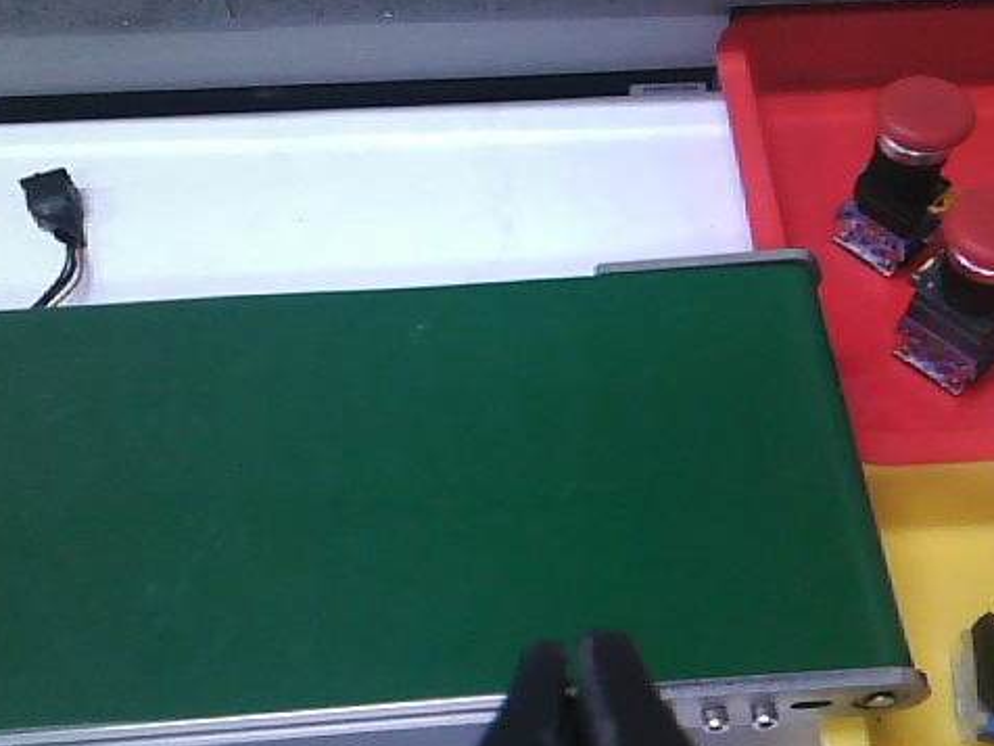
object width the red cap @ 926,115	1.4 in
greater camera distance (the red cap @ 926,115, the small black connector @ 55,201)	The small black connector
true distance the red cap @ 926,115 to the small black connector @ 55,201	14.6 in
